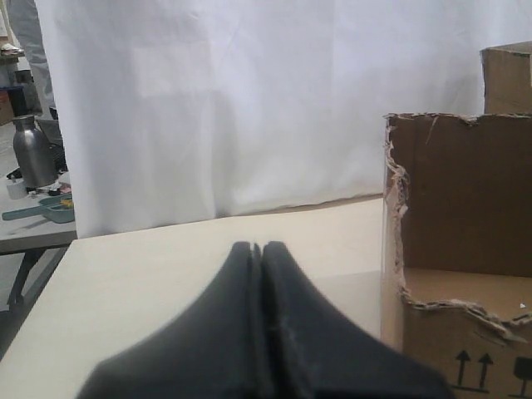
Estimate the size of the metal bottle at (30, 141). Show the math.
Real size ≈ 16.3 cm
Opposite edges: (24, 116), (41, 186)
Size in the image = √((41 − 24)² + (186 − 116)²) = 72 px
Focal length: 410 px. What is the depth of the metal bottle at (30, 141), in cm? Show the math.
Depth = focal length × real size ÷ size in the image = 410 × 16.3 ÷ 72 = 92.8 cm
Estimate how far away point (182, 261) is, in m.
0.594
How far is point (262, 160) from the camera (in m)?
0.695
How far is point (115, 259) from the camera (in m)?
0.619
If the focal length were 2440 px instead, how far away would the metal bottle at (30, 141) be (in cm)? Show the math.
Depth = focal length × real size ÷ size in the image = 2440 × 16.3 ÷ 72 = 552.4 cm
